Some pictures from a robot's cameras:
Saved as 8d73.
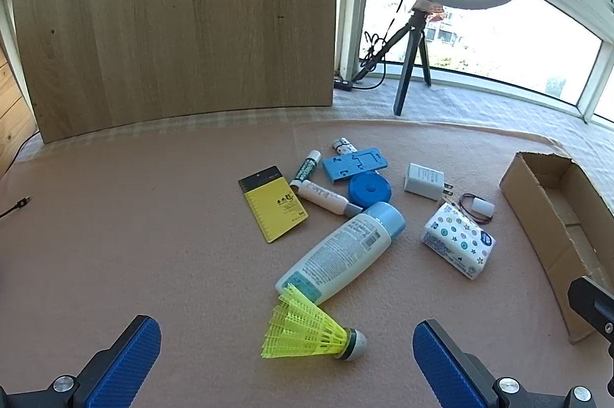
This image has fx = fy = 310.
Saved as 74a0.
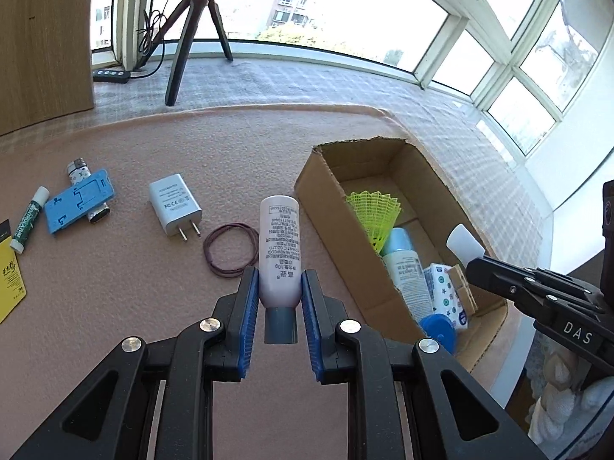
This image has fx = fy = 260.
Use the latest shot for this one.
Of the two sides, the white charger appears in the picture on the left.
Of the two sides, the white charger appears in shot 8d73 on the right.
